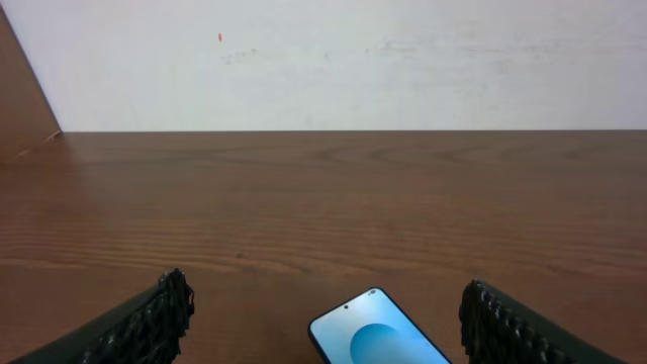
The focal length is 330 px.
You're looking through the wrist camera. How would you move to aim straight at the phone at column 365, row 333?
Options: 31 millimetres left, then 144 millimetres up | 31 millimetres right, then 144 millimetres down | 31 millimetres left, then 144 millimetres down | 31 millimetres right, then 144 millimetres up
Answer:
31 millimetres right, then 144 millimetres down
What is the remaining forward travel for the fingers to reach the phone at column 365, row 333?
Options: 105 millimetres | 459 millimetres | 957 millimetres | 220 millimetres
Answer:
105 millimetres
